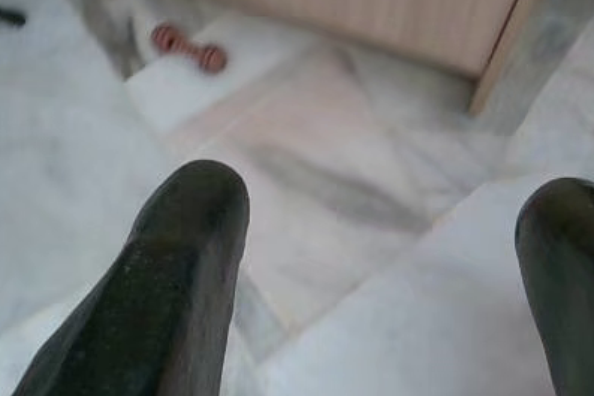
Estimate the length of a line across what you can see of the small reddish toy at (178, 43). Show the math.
Actual size: about 12.1 cm
Endpoints: (152, 31), (225, 65)
Size in the image = sqrt((225 - 152)^2 + (65 - 31)^2) = 81 px
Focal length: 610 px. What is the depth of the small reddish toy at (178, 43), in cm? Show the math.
Distance from the camera = focal length * actual size / size in the image = 610 * 12.1 / 81 = 91.1 cm
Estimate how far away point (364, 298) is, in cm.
74.6
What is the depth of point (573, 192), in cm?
9.7
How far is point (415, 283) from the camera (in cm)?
75.7
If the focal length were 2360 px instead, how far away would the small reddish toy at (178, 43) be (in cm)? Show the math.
Distance from the camera = focal length * actual size / size in the image = 2360 * 12.1 / 81 = 352.5 cm
